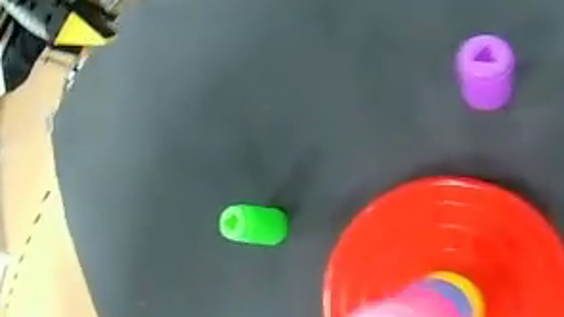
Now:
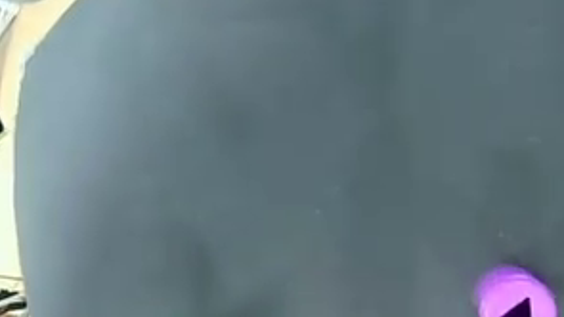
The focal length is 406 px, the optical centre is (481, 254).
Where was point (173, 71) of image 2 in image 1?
[204, 51]
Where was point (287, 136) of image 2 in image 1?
[306, 49]
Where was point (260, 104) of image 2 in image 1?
[281, 39]
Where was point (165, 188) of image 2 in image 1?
[216, 121]
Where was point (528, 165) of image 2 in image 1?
[473, 8]
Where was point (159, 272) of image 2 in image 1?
[220, 181]
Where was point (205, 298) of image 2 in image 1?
[262, 179]
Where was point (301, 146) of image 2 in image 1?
[318, 50]
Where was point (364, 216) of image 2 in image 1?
[373, 72]
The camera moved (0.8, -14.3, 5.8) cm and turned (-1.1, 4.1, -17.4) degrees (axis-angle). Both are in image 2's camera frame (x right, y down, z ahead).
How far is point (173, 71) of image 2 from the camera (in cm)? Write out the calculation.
Match in image 1: (204, 51)
Lens distortion: too large to triangulate
Depth by eye ≈ 20.5 cm
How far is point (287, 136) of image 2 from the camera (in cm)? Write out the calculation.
Match in image 1: (306, 49)
Lens distortion: too large to triangulate
Depth by eye ≈ 20.8 cm
